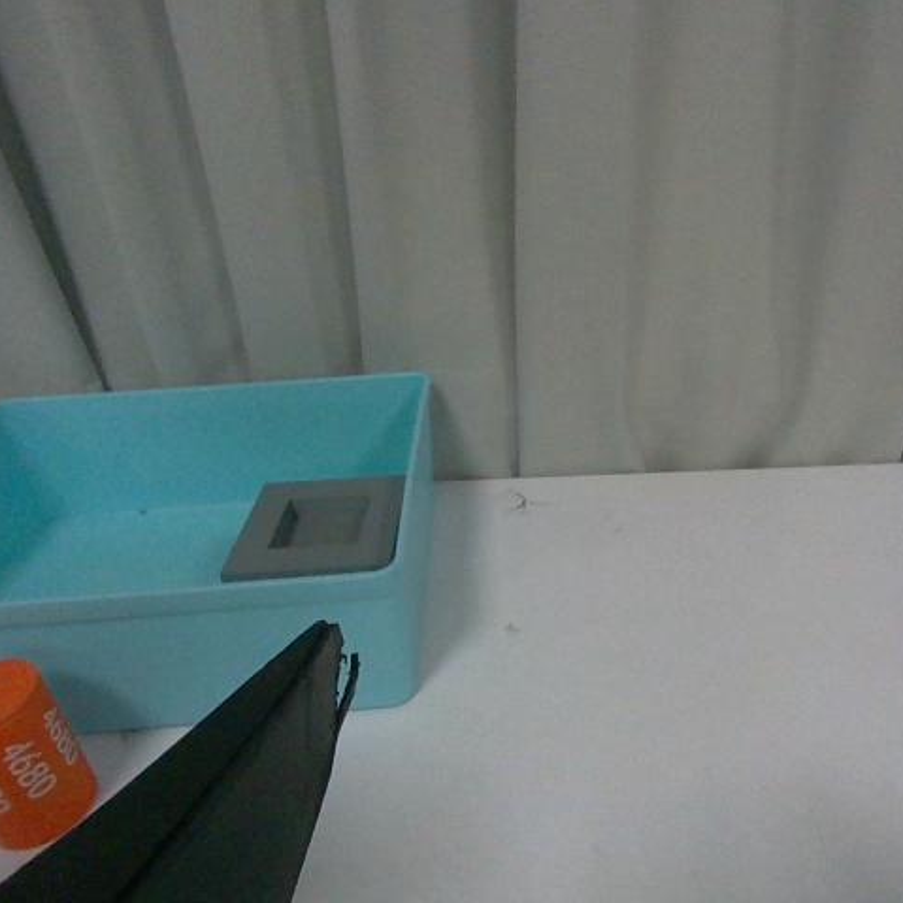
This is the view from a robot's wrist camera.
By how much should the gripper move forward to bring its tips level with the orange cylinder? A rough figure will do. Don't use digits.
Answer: One hundred thirty-nine millimetres.
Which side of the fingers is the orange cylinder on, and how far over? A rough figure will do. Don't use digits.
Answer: Left: two hundred forty-six millimetres.
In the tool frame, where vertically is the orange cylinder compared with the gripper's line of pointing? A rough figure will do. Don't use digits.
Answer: Down: two hundred twenty millimetres.
